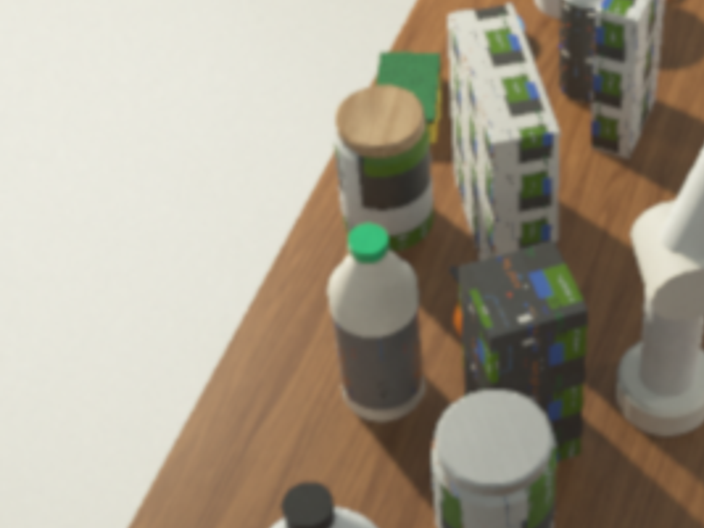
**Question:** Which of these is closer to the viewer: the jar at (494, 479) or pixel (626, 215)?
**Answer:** jar at (494, 479)

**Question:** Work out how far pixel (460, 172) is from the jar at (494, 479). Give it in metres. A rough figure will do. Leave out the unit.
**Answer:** 0.5

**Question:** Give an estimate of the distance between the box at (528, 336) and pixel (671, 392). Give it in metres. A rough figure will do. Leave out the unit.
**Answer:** 0.2

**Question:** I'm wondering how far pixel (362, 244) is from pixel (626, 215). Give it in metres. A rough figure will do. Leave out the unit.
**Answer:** 0.4

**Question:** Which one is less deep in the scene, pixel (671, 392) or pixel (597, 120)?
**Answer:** pixel (671, 392)

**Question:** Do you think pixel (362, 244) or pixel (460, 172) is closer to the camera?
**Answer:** pixel (362, 244)

